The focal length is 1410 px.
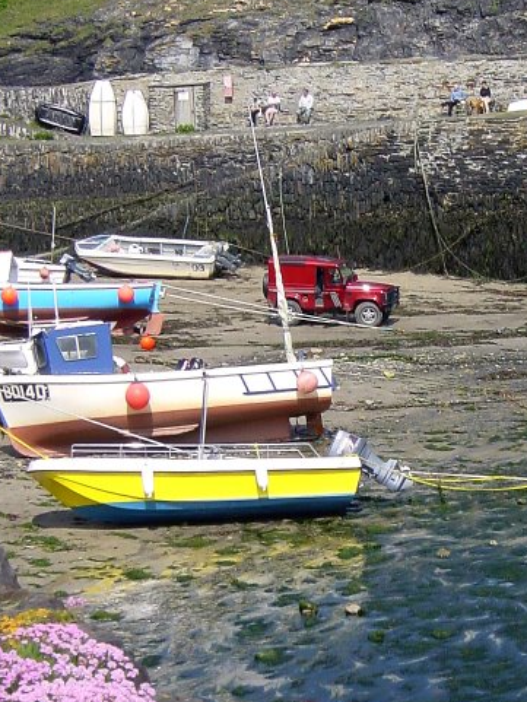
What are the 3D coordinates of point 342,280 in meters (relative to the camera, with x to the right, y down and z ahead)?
(2.08, -1.84, 37.04)

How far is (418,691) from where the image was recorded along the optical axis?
13377 millimetres

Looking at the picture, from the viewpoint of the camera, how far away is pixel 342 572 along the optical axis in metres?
17.3

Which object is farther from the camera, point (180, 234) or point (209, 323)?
point (180, 234)

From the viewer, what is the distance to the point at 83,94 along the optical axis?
61878 millimetres

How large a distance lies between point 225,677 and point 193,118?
45547mm

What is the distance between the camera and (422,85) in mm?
56104

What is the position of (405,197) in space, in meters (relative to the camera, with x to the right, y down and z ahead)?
(4.75, -5.14, 47.05)

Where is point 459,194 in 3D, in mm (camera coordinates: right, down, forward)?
(6410, -5122, 45879)

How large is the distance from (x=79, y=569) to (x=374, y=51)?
63690mm

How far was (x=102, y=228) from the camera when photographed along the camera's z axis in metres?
51.7

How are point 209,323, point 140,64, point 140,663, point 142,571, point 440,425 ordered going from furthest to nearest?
point 140,64 → point 209,323 → point 440,425 → point 142,571 → point 140,663

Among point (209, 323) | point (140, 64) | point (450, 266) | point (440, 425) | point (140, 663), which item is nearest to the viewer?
point (140, 663)

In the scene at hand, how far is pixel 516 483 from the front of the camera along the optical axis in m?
20.5

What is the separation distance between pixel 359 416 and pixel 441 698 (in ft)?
41.7

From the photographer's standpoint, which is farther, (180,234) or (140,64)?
(140,64)

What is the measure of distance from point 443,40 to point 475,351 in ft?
164

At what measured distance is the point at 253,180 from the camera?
49.9 m

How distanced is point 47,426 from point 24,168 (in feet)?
108

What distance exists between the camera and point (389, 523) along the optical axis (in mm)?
19324

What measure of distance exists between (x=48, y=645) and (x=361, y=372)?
66.2 feet

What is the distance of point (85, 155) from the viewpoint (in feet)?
175

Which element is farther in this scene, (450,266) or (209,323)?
(450,266)
